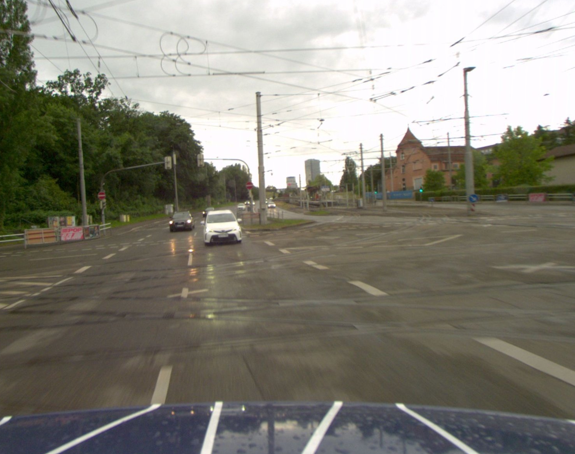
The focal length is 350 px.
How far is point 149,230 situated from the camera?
29.4m

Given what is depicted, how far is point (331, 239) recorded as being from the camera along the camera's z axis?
895 cm

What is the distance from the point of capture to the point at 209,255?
13124 mm

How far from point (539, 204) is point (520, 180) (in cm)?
3655

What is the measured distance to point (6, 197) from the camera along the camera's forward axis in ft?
74.1

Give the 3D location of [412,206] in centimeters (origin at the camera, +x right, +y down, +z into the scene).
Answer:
(636, -111, 2067)

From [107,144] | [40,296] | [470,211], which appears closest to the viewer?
[40,296]

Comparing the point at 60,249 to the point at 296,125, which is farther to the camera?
the point at 296,125

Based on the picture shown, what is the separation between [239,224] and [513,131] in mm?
53986

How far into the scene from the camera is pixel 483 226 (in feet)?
35.8

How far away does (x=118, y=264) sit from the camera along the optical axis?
1152 cm

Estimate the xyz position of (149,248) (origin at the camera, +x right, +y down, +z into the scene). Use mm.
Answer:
(-6799, 1061, 16181)

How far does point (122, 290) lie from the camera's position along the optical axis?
7579 mm

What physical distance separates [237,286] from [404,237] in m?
4.09

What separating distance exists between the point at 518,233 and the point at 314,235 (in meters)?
4.48

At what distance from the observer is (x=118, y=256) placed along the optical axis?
13.9m

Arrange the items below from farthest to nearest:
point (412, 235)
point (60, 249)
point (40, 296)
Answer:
point (60, 249)
point (412, 235)
point (40, 296)

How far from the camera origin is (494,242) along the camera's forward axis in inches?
314

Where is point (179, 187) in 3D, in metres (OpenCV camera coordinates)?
(-23.52, -8.49, 72.20)

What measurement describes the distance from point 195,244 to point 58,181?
102 ft

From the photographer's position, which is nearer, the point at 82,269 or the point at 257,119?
the point at 82,269

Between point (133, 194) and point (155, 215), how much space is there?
5.86 meters

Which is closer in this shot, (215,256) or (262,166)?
(215,256)
